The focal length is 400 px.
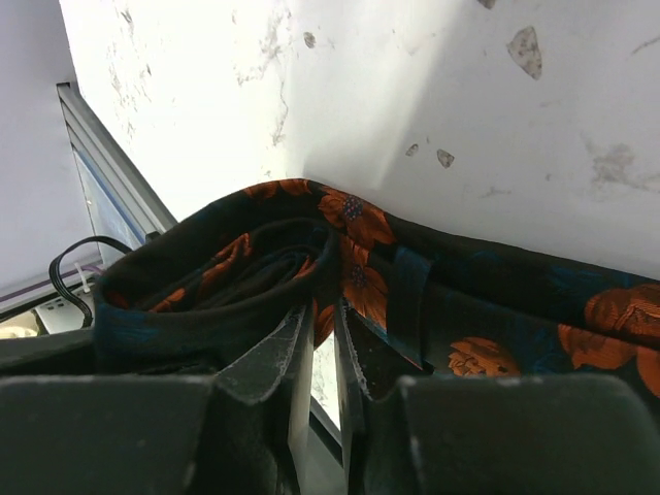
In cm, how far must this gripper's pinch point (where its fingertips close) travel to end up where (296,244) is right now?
2.6

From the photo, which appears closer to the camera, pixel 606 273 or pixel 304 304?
pixel 606 273

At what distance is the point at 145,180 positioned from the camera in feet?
1.107

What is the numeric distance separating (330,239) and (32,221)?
0.534 m

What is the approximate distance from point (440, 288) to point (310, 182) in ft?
0.222

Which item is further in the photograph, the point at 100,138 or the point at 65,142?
the point at 65,142

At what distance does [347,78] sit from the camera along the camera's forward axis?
13.2 cm

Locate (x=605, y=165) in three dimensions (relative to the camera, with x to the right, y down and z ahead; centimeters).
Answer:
(6.1, -1.8, 8.8)

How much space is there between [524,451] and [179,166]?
0.270 meters

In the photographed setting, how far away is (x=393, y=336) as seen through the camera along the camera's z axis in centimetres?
13.5

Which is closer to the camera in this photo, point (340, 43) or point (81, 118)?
point (340, 43)

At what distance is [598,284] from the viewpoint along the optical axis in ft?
0.303

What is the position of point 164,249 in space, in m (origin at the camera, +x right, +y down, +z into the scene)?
(-0.055, 0.000, 0.136)

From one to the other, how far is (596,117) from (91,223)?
0.639 m

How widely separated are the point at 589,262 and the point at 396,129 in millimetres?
65

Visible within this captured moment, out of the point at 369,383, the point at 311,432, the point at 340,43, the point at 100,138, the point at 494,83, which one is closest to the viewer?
the point at 369,383

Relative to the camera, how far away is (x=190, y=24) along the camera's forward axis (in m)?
0.189

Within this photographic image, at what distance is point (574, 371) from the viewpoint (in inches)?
3.80

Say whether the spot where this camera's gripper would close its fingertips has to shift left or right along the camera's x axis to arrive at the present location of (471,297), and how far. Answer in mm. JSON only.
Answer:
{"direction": "right", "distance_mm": 42}

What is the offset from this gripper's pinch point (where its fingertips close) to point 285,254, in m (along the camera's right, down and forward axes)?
(-0.015, -0.019, 0.007)

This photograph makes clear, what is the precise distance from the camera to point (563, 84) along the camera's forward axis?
88mm

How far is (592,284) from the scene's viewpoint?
0.306 ft

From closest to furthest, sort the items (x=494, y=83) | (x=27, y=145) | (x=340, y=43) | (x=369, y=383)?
(x=369, y=383), (x=494, y=83), (x=340, y=43), (x=27, y=145)

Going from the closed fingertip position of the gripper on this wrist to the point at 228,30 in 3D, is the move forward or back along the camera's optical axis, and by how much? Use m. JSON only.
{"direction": "forward", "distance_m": 0.020}

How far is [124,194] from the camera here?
1.291 ft

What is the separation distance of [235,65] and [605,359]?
170mm

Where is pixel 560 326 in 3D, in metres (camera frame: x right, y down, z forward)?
(0.057, 0.019, 0.097)
